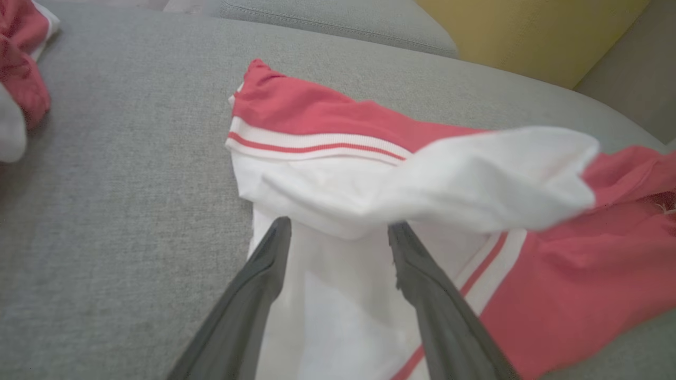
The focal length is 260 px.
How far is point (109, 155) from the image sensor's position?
0.124 meters

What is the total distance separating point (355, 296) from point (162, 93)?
170mm

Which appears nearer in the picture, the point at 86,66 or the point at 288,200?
the point at 288,200

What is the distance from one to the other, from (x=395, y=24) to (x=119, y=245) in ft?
1.978

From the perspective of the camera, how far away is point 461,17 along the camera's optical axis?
0.632m

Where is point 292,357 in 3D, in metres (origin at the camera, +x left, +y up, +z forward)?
(0.018, -0.060, 0.098)

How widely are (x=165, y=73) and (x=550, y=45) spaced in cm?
72.1

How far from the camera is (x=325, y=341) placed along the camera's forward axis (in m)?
0.103

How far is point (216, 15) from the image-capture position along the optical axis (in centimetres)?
43.3

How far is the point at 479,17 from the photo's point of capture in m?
0.586

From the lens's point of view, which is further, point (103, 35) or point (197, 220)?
point (103, 35)

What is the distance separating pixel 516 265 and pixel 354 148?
101 millimetres

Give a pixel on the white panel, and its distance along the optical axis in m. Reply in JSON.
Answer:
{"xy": [338, 295], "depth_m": 0.111}

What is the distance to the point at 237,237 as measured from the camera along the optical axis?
0.382 feet

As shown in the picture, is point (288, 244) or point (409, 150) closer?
point (288, 244)

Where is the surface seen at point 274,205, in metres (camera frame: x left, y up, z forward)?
(0.030, -0.002, 0.122)

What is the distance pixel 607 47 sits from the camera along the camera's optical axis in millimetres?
570

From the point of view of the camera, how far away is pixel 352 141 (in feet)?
0.455
